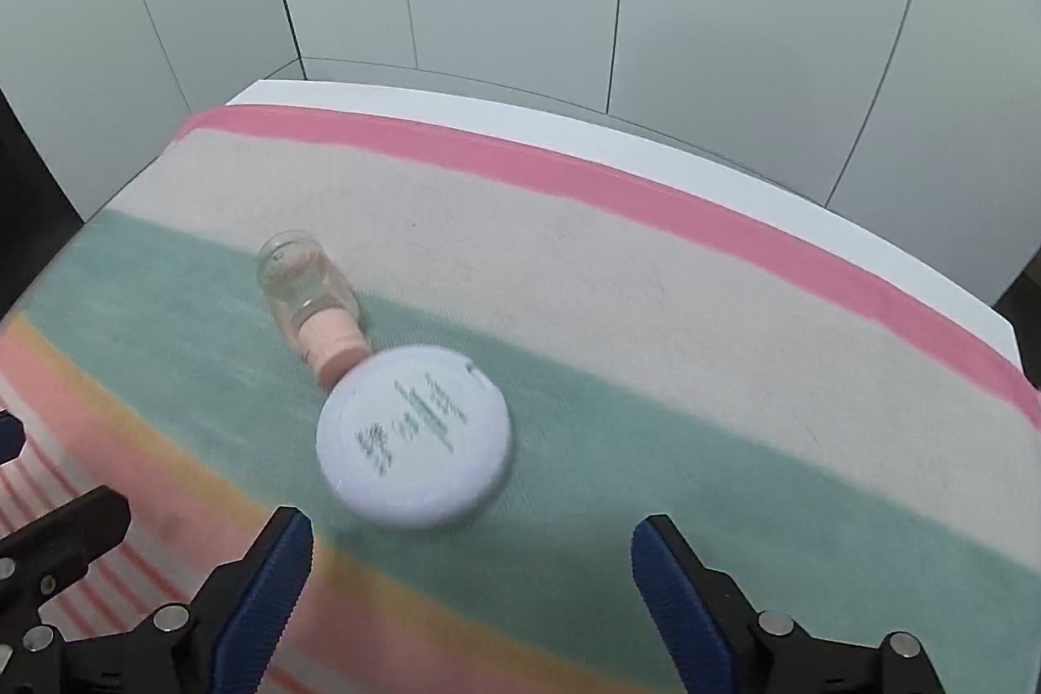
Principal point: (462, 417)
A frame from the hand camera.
Estimate where the round white compact is relative to the camera in 3D, returning x, y, z in cm with axes x right, y down, z forward.
Answer:
-1.5, 1.5, 13.6
